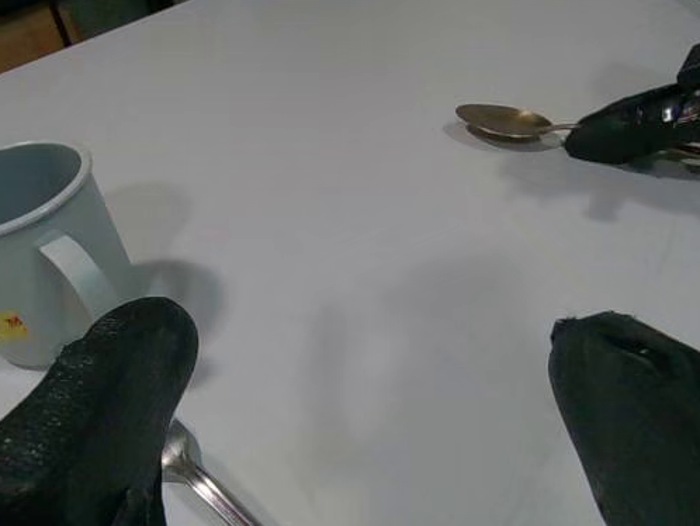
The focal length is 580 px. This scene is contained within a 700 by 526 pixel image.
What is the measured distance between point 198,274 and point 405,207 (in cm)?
12.2

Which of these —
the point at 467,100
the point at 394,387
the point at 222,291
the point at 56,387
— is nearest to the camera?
the point at 56,387

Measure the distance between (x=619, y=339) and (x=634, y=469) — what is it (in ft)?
0.058

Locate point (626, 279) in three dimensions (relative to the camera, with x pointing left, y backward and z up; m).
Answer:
(-0.128, -0.273, -0.008)

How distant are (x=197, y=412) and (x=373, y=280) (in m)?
0.106

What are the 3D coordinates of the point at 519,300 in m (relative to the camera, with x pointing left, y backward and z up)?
(-0.078, -0.269, -0.018)

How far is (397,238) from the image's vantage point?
0.313 meters

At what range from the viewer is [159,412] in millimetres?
81

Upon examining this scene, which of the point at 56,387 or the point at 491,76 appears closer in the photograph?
the point at 56,387

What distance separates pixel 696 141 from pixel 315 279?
8.17 inches

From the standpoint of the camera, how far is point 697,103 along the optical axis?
0.297 metres

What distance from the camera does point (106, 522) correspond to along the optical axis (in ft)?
0.210

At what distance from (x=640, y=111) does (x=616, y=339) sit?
281 mm

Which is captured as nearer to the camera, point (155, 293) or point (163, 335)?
point (163, 335)

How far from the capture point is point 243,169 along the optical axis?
1.259ft

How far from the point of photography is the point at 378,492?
20.3cm

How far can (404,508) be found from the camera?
0.197 meters

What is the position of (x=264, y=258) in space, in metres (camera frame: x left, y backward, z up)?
(0.046, -0.310, 0.002)

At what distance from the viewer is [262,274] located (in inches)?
11.79

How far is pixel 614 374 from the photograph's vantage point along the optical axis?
3.24 inches

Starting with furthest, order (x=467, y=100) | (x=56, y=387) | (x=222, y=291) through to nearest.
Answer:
(x=467, y=100) → (x=222, y=291) → (x=56, y=387)

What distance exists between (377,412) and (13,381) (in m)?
0.169
